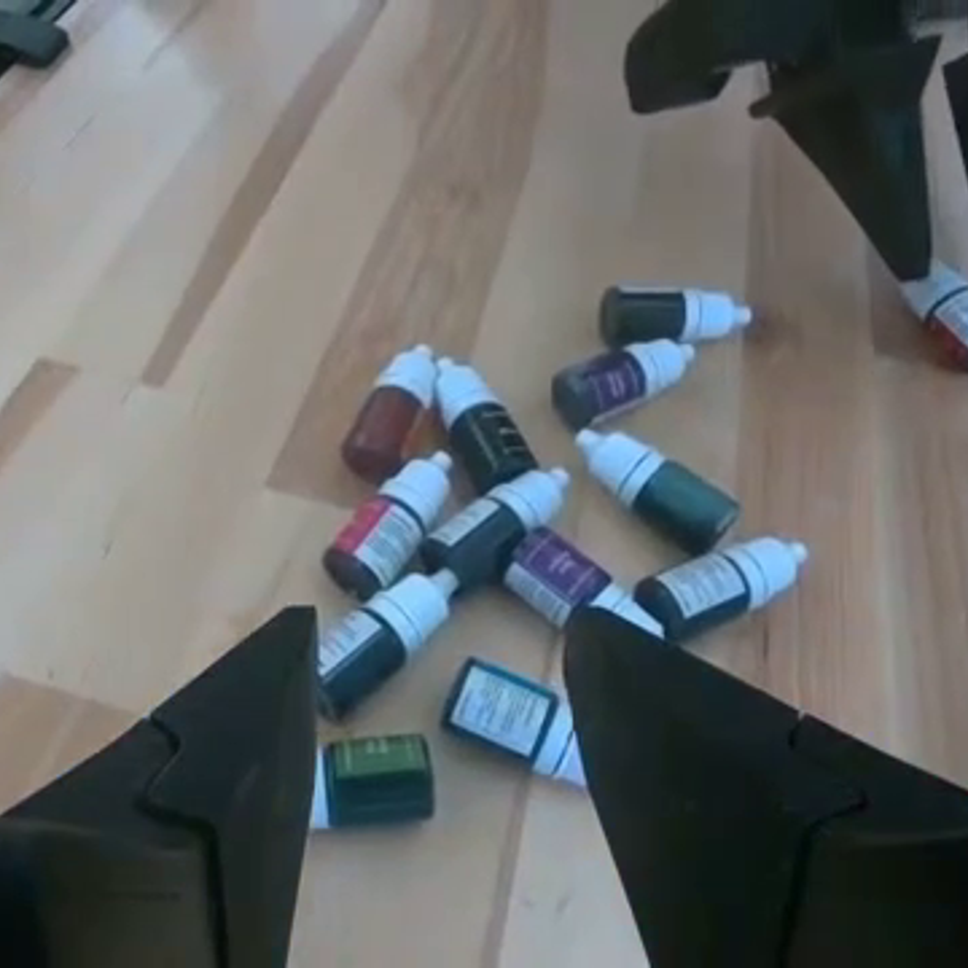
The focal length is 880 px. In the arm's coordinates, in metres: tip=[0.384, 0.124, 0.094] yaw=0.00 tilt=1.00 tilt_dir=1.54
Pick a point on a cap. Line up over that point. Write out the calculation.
Cap: pixel (622, 458)
Going straight down, the gripper lands at: (379, 861)
Offset right in the image ≈ 0.068 m
Offset up in the image ≈ 0.104 m
Image right, in the arm's axes = (cos(yaw), sin(yaw)) = (cos(0.00), sin(0.00)) = (1.000, 0.000)
Image up, in the arm's axes = (-sin(yaw), cos(yaw)) = (0.000, 1.000)
Move = offset right × image right + offset up × image up = 0.068 × (1.000, 0.000) + 0.104 × (0.000, 1.000) = (0.068, 0.104) m
Target = tip + move = (0.384, 0.124) + (0.068, 0.104) = (0.452, 0.228) m
Distance to move = √(0.068² + 0.104²) = 0.124 m
Already lined up (within 0.02 m)? 0.124 ≥ 0.02, so no
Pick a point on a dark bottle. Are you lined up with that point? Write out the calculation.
Dark bottle: pixel (485, 439)
Going straight down, the gripper lands at: (379, 861)
Offset right in the image ≈ 0.030 m
Offset up in the image ≈ 0.109 m
Image right, in the arm's axes = (cos(yaw), sin(yaw)) = (cos(0.00), sin(0.00)) = (1.000, 0.000)
Image up, in the arm's axes = (-sin(yaw), cos(yaw)) = (0.000, 1.000)
Move = offset right × image right + offset up × image up = 0.030 × (1.000, 0.000) + 0.109 × (0.000, 1.000) = (0.030, 0.109) m
Target = tip + move = (0.384, 0.124) + (0.030, 0.109) = (0.414, 0.233) m
Distance to move = √(0.030² + 0.109²) = 0.113 m
Lined up (within 0.02 m)? 0.113 ≥ 0.02, so no
